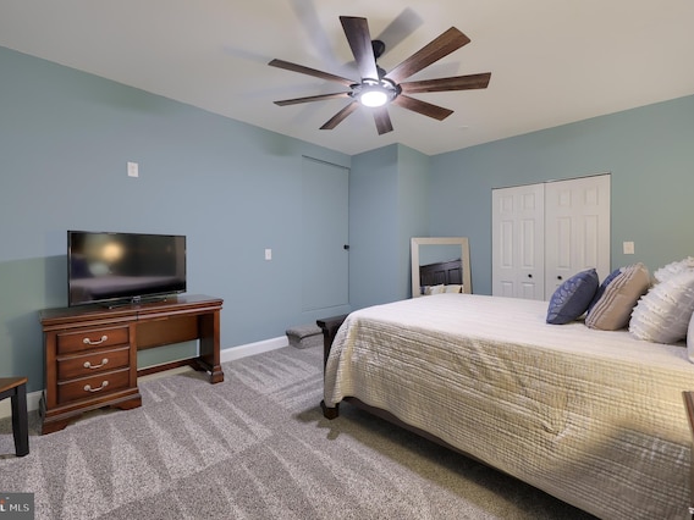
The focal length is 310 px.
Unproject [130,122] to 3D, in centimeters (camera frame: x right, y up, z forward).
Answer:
(-194, 123, 277)

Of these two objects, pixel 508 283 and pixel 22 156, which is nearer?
pixel 22 156

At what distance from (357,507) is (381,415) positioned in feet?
1.96

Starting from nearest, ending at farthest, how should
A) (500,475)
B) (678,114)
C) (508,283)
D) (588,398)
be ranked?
1. (588,398)
2. (500,475)
3. (678,114)
4. (508,283)

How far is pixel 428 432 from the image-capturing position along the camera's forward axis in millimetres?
1765

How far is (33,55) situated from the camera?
231 cm

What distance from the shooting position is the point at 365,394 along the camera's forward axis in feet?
6.69

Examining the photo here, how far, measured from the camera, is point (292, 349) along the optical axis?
3.81 meters

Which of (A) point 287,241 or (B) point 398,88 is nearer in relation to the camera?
(B) point 398,88

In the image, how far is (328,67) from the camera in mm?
2437

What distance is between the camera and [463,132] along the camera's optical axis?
3840mm

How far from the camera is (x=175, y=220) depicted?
306 centimetres

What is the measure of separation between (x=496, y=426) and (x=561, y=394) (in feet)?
1.08

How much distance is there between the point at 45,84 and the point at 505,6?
3292mm

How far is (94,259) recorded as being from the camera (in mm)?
2369

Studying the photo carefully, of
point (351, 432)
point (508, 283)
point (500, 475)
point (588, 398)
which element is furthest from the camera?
point (508, 283)

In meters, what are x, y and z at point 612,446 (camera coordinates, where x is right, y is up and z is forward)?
(1.01, -0.71, 1.22)

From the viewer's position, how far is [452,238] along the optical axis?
4.47 metres

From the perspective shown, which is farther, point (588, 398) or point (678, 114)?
point (678, 114)

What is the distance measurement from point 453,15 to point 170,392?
3450 mm

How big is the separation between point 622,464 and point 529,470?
34 centimetres

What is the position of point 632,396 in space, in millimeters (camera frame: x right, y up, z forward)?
(1084, -518, 1218)

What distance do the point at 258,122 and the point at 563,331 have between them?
3.44m
